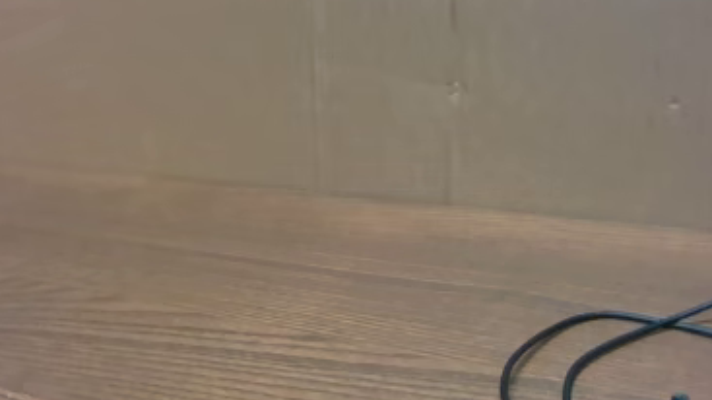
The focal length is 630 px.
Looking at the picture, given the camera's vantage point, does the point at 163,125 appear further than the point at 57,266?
Yes

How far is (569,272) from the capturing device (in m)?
0.52

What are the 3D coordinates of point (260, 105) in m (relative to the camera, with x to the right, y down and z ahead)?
(-0.105, -0.103, 0.696)

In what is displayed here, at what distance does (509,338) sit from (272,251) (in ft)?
0.77

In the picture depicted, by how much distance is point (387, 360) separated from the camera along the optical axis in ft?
1.37

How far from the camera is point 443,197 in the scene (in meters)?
0.66

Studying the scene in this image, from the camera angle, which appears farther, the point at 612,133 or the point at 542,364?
the point at 612,133

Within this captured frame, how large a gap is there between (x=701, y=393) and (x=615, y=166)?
0.26 metres

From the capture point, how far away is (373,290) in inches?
19.77

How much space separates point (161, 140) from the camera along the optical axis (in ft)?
2.50

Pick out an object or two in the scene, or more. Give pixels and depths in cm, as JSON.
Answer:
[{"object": "cardboard wall", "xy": [406, 35], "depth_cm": 61.3}]

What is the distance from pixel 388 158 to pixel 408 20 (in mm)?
140

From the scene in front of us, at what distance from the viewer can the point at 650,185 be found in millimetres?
579

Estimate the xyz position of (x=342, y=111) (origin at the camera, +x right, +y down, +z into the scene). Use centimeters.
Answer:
(-1.4, -9.2, 66.4)

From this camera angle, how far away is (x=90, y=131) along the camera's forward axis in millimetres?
799

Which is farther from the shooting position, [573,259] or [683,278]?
[573,259]

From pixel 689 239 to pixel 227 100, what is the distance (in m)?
0.49

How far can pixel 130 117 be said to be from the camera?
2.518ft
